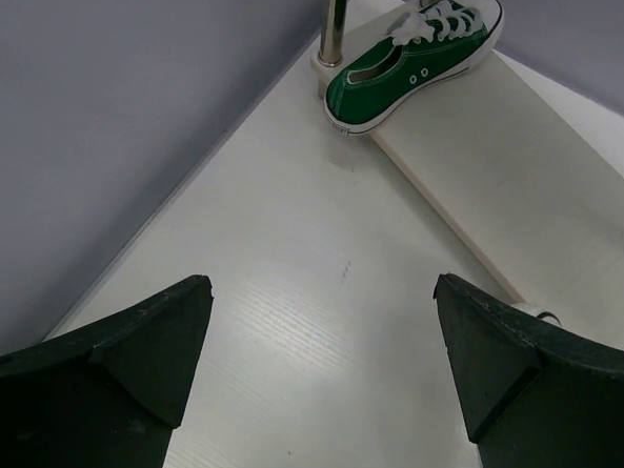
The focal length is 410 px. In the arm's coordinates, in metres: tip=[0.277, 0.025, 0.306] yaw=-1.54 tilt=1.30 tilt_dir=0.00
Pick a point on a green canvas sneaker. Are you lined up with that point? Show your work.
Green canvas sneaker: pixel (434, 44)
Spot straight below the gripper: (303, 366)
Offset right in the image: about 0.121 m
Offset up in the image: about 0.304 m
Image right, in the arm's axes = (cos(yaw), sin(yaw)) = (cos(-1.54), sin(-1.54)) = (0.031, -1.000)
Image up, in the arm's axes = (-sin(yaw), cos(yaw)) = (1.000, 0.031)
Move = offset right * image right + offset up * image up = 0.121 * (0.031, -1.000) + 0.304 * (1.000, 0.031) = (0.308, -0.112) m
New position = tip + move = (0.277, 0.025) + (0.308, -0.112) = (0.585, -0.087) m
Length of the move = sqrt(0.308^2 + (-0.112)^2) = 0.328 m
Lined up (within 0.02 m)? 0.328 >= 0.02, so no
